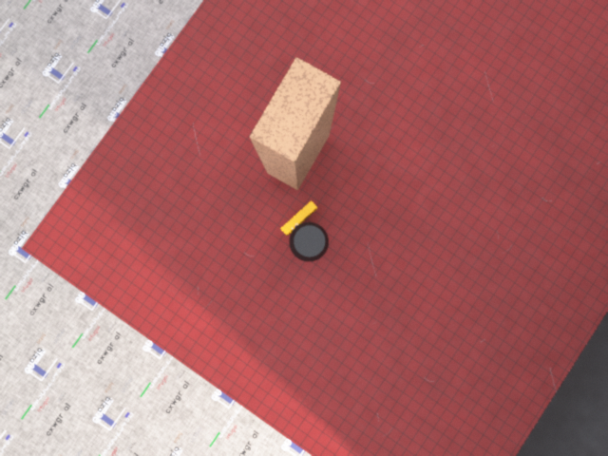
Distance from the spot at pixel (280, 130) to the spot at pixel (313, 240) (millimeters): 107
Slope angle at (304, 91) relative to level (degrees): 0
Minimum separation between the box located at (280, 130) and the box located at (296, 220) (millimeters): 25
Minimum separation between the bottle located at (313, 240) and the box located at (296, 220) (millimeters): 4
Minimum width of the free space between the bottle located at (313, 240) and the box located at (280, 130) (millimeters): 51
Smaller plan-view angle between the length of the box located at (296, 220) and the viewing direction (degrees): 49
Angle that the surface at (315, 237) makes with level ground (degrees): 0
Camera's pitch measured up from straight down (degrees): 3
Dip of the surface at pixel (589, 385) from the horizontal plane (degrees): 90
